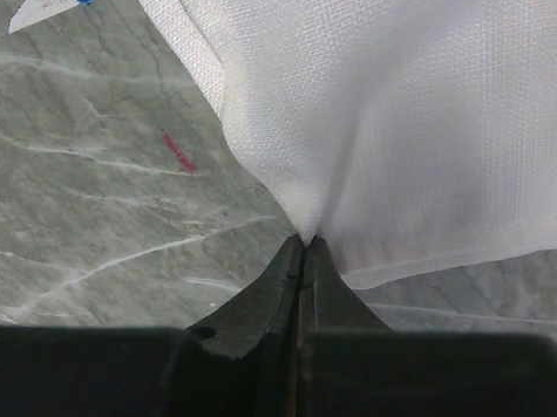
How far away does pixel (538,108) sit from the point where this was shot?
4.4 inches

Which of pixel (75,62) and pixel (33,220) is at the front, depth-wise?
Pixel (75,62)

Pixel (206,41) — depth?
4.7 inches

What distance is pixel (192,315) from the camera at?
7.5 inches

Pixel (226,306) is how far from the camera?
3.6 inches

camera to pixel (455,189) distance pls
5.2 inches

Pixel (33,220) is how far from pixel (75,62)?
2.7 inches

